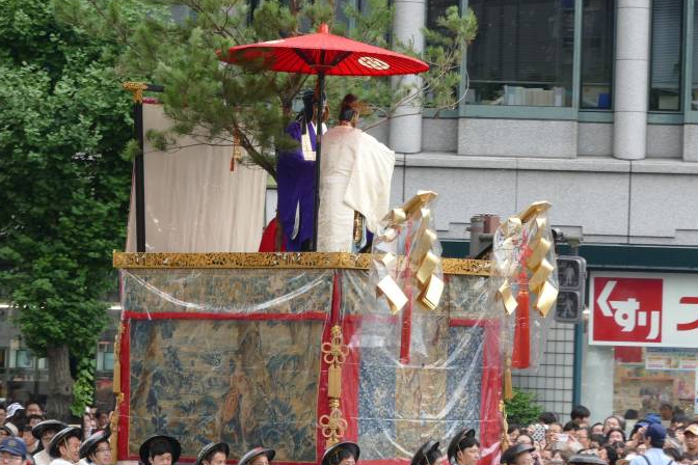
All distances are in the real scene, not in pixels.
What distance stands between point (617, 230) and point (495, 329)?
1077 centimetres

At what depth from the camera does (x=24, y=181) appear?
21407mm

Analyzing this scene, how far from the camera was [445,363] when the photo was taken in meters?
14.5

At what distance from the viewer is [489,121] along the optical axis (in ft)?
84.1

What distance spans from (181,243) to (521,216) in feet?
11.2

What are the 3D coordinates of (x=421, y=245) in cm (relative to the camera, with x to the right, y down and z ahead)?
(60, 11, 1345)

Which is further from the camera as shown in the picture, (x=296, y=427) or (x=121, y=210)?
(x=121, y=210)

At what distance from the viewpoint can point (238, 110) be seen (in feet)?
48.0

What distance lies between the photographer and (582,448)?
713 inches

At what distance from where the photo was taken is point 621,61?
25.5m

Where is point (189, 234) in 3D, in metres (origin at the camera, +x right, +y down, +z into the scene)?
(-1.57, 0.02, 15.82)

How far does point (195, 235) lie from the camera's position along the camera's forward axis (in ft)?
52.0

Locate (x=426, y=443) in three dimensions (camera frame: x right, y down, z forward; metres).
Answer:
(0.64, 1.76, 13.44)

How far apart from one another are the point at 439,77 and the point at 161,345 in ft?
13.5

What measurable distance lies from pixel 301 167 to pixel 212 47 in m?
1.50

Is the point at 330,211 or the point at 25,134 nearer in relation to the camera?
the point at 330,211

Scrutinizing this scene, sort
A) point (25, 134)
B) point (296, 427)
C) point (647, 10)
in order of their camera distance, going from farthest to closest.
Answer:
point (647, 10) → point (25, 134) → point (296, 427)

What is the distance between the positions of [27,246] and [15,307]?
8.41ft

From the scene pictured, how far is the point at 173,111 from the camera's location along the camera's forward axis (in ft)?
47.4

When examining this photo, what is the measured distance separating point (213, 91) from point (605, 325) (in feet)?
42.6

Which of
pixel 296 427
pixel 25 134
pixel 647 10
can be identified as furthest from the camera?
pixel 647 10

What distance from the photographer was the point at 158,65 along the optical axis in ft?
48.7

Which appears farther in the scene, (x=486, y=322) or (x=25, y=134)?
(x=25, y=134)
